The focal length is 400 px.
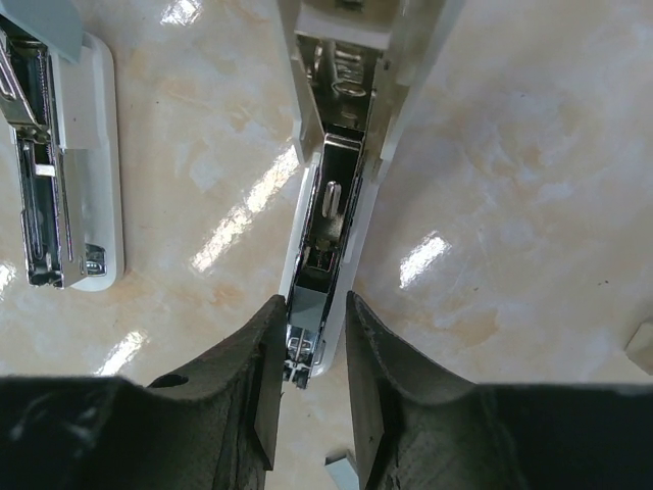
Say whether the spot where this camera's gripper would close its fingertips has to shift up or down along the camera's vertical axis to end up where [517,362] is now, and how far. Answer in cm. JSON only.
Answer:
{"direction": "down", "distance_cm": 3.1}

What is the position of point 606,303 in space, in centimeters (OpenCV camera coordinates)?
(11.8, 2.3, 16.7)

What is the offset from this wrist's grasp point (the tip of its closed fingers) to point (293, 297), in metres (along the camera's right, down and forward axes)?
(-0.008, -0.002, -0.002)

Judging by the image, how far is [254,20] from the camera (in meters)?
0.151

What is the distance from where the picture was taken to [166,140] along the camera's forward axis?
0.543 feet

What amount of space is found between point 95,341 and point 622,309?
0.240m

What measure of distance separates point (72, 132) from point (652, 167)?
0.218 metres

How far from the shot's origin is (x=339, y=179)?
0.125 m

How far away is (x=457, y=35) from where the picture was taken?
14.6 cm

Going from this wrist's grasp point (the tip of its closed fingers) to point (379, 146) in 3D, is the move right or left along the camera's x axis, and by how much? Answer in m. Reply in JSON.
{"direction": "right", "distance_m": 0.019}

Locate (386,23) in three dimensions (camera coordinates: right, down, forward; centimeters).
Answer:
(1.1, -4.2, 7.4)

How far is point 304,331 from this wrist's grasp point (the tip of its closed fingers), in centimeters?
1.2

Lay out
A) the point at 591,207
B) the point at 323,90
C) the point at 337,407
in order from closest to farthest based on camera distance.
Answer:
the point at 323,90, the point at 591,207, the point at 337,407

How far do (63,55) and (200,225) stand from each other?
0.250ft

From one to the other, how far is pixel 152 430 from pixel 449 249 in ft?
0.476

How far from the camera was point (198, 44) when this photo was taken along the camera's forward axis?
6.09 inches

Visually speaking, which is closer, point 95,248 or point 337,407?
point 95,248

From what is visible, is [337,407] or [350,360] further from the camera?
[337,407]

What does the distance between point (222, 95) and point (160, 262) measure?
7.8 centimetres

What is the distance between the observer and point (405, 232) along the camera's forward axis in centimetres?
16.7

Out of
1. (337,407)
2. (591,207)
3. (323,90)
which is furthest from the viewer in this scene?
(337,407)

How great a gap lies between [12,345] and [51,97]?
0.440 feet

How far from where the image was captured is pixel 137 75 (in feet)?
0.524

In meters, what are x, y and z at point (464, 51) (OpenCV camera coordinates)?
(0.051, -0.073, 0.147)

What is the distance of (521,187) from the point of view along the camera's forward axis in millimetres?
158

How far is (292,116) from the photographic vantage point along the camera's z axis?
15.9cm

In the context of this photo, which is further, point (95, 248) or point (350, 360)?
point (95, 248)
